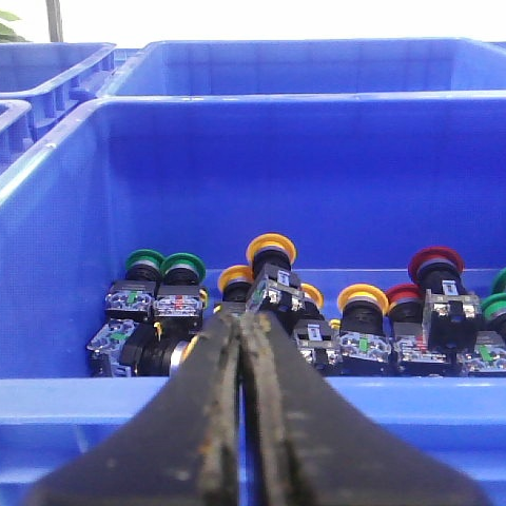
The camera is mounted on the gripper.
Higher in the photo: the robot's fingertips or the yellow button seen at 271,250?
the yellow button seen at 271,250

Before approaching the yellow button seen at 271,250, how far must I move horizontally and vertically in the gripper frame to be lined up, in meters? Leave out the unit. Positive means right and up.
[0.030, -0.082]

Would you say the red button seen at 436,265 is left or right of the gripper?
right

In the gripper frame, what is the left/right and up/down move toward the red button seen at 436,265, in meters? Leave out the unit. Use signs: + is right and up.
[0.147, -0.083]

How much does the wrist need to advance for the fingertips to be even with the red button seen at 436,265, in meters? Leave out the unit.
0.246

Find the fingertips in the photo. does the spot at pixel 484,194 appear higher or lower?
higher

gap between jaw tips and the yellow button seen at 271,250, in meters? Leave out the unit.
0.285

